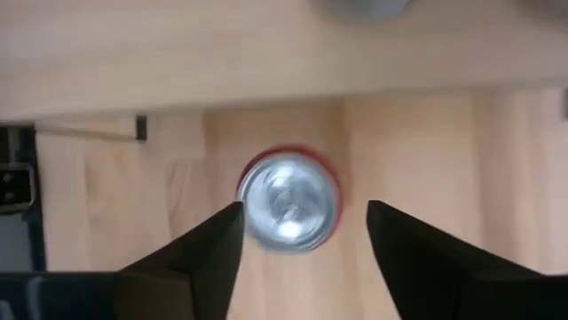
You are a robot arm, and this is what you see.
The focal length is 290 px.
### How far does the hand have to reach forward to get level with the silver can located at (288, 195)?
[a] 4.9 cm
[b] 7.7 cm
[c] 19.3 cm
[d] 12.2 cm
[a] 4.9 cm

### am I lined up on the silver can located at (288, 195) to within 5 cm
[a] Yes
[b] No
[a] Yes

